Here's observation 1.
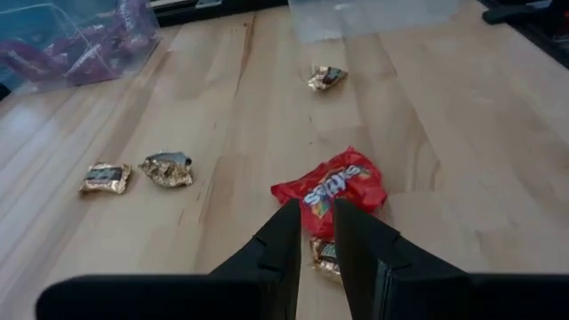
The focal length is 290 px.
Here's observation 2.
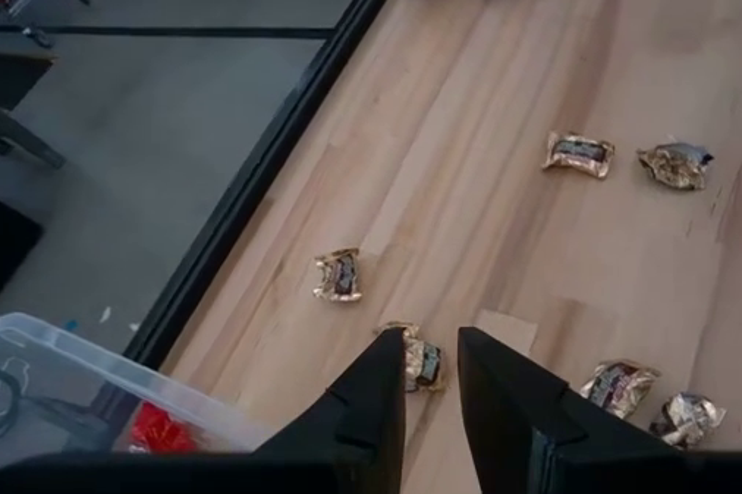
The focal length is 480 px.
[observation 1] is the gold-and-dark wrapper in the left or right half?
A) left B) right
A)
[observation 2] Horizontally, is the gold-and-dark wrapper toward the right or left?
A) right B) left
A)
